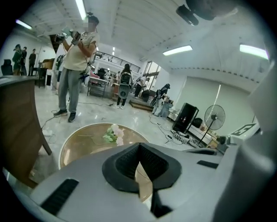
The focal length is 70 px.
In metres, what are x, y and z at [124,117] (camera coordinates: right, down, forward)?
(-0.433, 0.205, 1.814)

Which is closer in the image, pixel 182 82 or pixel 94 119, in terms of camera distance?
pixel 94 119

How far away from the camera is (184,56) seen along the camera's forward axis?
1811 mm

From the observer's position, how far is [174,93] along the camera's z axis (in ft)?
10.61

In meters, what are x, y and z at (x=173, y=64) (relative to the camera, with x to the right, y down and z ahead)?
(1.788, -2.401, 2.781)

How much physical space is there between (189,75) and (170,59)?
1.25 m

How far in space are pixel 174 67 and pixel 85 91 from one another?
471.4 cm

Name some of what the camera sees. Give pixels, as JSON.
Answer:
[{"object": "table", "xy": [82, 139]}, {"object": "speaker", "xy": [186, 118]}, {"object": "fan", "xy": [215, 117]}]

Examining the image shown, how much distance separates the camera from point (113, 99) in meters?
2.82

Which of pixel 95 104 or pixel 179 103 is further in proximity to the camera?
pixel 179 103

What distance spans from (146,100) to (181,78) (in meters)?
2.36

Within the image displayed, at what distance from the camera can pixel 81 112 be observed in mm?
1198

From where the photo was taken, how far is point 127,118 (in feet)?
6.04

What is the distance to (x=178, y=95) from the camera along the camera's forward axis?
305.1 centimetres

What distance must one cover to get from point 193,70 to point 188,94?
123.3 centimetres

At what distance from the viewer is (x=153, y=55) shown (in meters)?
2.67

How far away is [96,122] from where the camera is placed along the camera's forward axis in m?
1.19

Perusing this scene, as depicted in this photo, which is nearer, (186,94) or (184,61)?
(184,61)
